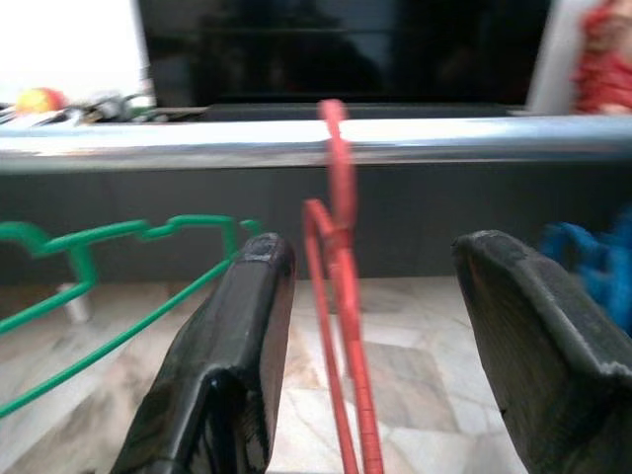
range to the surface at <73, 339> (centimetres): 111.9
the surface at <434, 155> range from camera (centimetres): 16.7
the surface at <344, 143> depth (centimetres): 15.8
measured depth of the surface at <316, 43> (centimetres): 94.8
the surface at <456, 431> camera range (centimetres): 89.8
the surface at <467, 430> distance to camera (centimetres): 90.0
the surface at <54, 90> distance from the surface at <434, 155> (centimetres): 126.9
distance camera to the surface at <54, 90> (centimetres): 109.5
